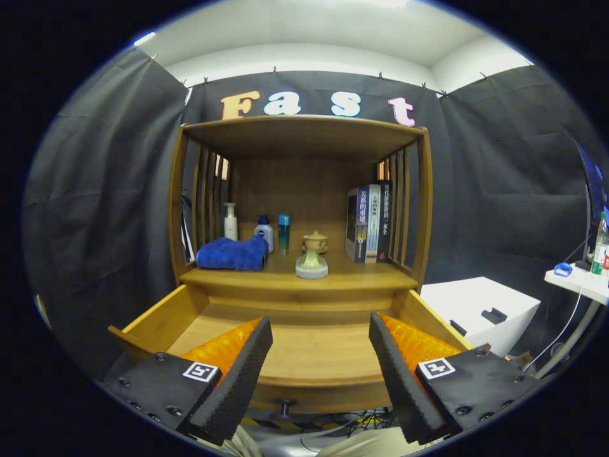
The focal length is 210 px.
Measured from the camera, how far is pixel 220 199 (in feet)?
2.15

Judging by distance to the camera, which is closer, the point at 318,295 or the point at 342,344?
the point at 342,344

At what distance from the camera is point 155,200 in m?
1.06

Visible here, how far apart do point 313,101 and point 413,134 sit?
974mm

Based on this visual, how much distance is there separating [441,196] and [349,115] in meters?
0.80

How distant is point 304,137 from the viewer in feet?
1.63

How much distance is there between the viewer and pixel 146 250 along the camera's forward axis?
3.333ft

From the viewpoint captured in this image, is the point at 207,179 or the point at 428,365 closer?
the point at 428,365

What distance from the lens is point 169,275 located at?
3.685 feet

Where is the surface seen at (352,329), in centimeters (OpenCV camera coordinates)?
(10.2, 25.4, 39.9)

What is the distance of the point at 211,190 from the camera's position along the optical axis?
1.900 feet

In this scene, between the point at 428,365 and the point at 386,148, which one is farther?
the point at 386,148

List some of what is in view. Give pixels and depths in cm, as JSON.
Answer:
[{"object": "countertop", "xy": [354, 274], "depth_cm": 47.7}, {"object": "white pump bottle", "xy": [231, 222], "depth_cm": 67.4}, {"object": "teal bottle", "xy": [284, 230], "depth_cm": 68.2}, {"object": "folded blue cloth", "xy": [231, 254], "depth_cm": 47.7}, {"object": "white box", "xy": [478, 311], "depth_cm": 39.6}]

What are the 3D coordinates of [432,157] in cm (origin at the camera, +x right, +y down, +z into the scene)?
(80.3, -53.8, 106.9)

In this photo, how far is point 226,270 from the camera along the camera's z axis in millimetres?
493

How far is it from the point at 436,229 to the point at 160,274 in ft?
5.81

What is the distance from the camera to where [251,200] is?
0.75 metres

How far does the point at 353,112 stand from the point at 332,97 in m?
0.19
